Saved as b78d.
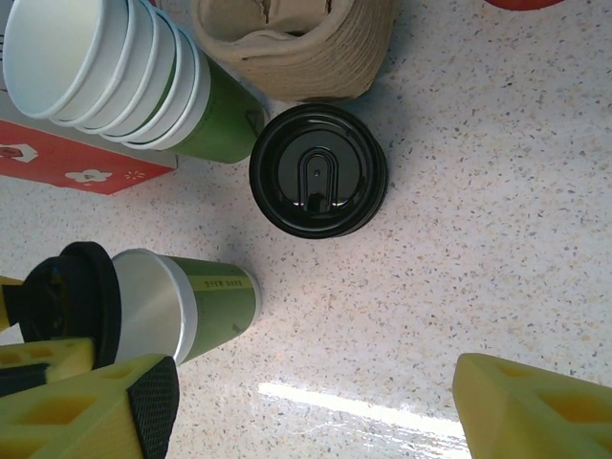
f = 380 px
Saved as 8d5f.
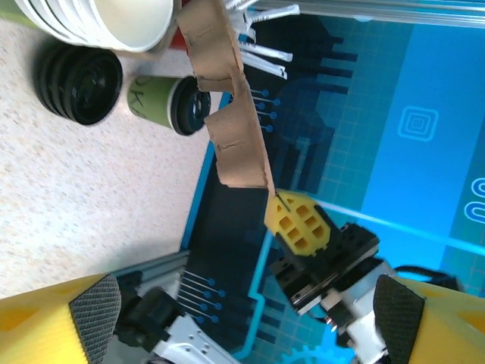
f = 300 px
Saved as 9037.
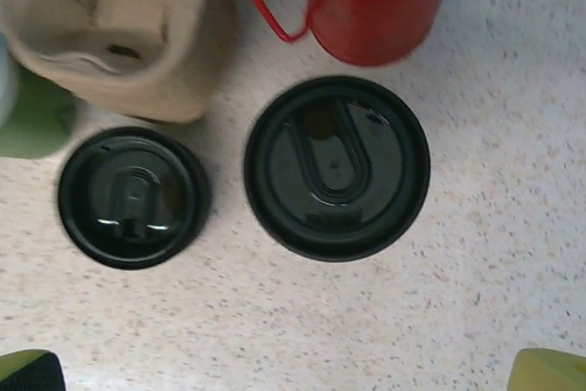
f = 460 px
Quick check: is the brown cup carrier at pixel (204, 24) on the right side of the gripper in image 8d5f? No.
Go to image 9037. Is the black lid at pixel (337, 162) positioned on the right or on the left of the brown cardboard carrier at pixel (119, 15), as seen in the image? Right.
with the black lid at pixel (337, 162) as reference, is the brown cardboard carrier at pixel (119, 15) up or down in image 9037 Up.
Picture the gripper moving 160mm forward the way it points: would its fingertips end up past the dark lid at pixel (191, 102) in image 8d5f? No.
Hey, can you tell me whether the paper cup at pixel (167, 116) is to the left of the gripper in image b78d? Yes.
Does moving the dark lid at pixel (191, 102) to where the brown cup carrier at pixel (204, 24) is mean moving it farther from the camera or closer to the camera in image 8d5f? Closer.
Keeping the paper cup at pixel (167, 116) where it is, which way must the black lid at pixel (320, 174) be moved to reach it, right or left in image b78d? Left.
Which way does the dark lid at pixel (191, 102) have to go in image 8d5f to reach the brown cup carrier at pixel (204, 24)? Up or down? Up.
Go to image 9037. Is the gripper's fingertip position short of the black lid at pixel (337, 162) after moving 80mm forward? Yes.
